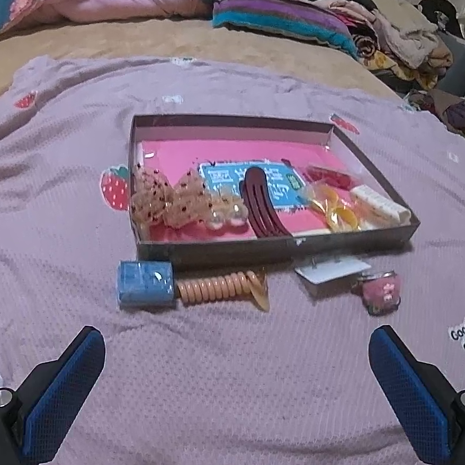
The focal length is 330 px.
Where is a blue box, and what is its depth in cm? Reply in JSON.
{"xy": [144, 285], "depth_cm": 23.5}
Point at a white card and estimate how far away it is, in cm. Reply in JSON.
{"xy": [333, 269], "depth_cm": 29.3}
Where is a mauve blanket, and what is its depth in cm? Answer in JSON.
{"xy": [181, 381], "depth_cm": 21.3}
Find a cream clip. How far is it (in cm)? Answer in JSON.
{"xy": [381, 203], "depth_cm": 33.5}
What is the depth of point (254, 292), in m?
0.260
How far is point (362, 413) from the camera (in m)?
0.213
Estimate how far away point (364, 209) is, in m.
0.356
